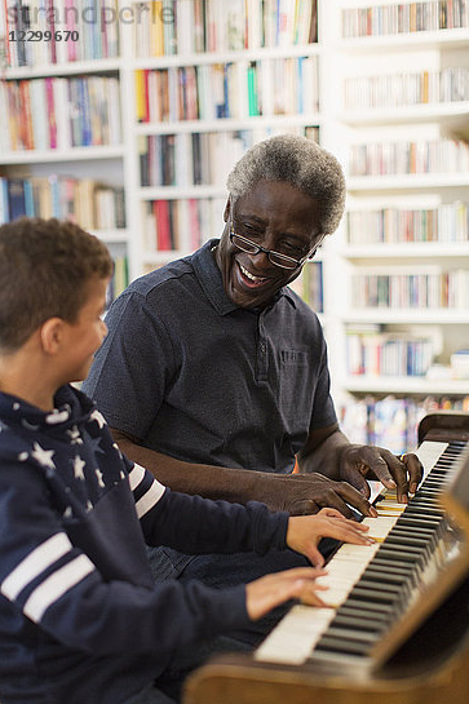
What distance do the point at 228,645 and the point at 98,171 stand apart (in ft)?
9.30

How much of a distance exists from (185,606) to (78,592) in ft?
0.39

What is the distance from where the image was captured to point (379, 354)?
11.7ft

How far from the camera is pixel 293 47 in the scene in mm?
3407

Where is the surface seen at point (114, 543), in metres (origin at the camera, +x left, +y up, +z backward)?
(0.16, -0.25, -1.12)

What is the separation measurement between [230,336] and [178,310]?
0.38 feet

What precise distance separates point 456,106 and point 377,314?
882 millimetres

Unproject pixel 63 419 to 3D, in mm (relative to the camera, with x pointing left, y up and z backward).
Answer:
(215, -85, -1065)

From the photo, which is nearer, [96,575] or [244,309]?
[96,575]

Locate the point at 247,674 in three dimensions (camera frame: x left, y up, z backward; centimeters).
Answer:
(-1, -30, -77)

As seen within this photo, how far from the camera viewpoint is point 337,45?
3372mm

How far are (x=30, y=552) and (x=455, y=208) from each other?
9.32ft

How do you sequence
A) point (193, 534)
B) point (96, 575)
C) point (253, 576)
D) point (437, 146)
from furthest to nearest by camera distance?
point (437, 146) > point (253, 576) > point (193, 534) > point (96, 575)

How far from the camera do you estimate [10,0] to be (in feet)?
11.7

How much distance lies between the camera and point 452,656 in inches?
29.9

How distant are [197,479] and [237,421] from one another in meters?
0.17

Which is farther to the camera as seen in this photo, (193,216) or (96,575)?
(193,216)

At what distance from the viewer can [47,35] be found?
358 centimetres

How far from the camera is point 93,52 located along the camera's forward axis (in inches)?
140

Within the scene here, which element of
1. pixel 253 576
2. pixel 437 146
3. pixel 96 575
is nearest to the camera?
pixel 96 575

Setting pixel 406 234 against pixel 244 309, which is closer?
pixel 244 309

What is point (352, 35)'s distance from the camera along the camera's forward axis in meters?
3.43

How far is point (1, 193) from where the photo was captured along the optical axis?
371cm
